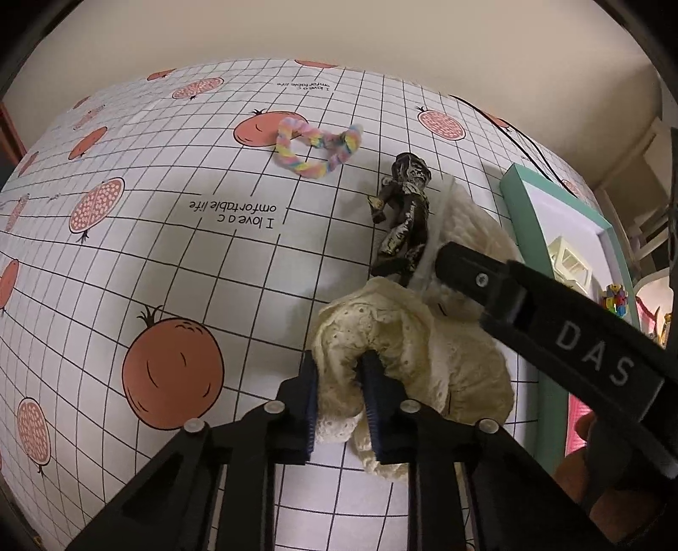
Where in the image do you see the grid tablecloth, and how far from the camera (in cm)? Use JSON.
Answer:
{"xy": [191, 263], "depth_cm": 14.2}

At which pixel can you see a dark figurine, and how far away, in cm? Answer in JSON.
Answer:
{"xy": [403, 212], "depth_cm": 14.3}

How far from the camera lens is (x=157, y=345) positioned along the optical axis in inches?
4.74

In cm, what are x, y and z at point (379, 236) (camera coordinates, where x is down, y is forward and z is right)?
(-3.6, 16.6, 2.8)

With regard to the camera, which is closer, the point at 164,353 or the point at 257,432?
the point at 257,432

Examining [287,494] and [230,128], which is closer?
[287,494]

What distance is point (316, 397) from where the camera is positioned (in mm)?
89

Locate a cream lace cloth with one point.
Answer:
(382,331)

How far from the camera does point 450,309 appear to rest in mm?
111

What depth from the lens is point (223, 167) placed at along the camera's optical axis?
17.5cm

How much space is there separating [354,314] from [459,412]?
0.071 metres

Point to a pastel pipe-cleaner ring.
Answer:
(314, 144)

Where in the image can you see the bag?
(437, 221)

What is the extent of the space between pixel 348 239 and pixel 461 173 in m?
0.145

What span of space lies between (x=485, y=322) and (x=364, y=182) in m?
0.147

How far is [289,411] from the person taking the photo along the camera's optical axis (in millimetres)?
77

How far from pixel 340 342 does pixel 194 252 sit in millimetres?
109

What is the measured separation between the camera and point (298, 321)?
13.8 centimetres

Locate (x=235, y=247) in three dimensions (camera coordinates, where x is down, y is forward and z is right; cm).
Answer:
(-2.7, 15.0, -6.3)

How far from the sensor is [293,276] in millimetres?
148

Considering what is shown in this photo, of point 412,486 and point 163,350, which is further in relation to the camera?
point 163,350

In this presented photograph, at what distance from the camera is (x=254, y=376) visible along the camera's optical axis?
12.4 cm
